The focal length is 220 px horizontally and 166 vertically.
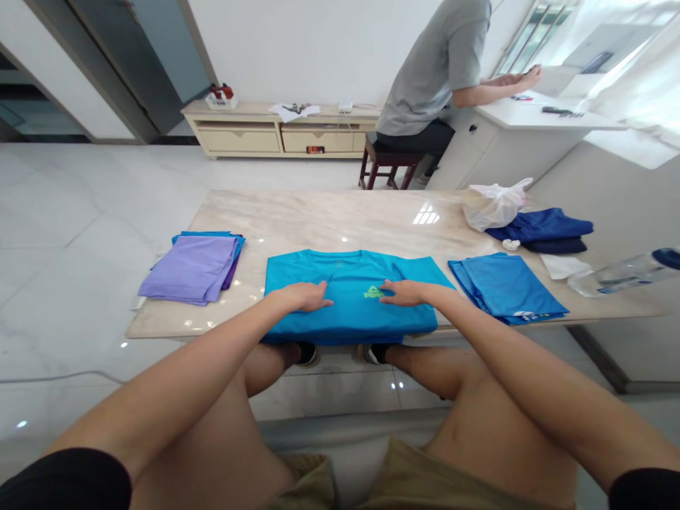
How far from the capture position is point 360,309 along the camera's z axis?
53.5cm

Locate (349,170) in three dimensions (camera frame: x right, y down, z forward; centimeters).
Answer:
(7.9, -94.4, 185.8)

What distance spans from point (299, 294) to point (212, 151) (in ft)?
7.030

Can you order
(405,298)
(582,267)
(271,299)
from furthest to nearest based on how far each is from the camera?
(582,267), (405,298), (271,299)

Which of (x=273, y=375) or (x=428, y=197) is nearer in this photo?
(x=273, y=375)

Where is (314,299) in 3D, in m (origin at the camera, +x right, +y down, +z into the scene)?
(-0.047, 0.110, 0.412)

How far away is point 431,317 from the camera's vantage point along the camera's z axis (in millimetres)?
523

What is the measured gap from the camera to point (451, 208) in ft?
2.791

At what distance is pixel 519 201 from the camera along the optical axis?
0.686 meters

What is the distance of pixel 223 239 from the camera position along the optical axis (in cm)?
60.6

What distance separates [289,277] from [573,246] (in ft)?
2.973

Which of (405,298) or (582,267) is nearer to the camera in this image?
(405,298)

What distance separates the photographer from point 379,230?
73.6 cm

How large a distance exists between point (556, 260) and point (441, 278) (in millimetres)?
372

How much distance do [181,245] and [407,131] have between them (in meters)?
1.179

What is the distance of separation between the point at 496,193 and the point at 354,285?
22.93 inches

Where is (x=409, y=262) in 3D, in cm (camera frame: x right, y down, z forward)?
(20.1, 3.0, 64.7)

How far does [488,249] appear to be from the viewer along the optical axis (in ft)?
2.353

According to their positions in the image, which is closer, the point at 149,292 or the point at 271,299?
the point at 271,299

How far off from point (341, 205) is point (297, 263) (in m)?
0.368

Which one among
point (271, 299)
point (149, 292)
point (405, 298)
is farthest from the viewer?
point (149, 292)

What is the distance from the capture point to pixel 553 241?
70.5 cm

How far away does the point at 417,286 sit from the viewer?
42.0 cm
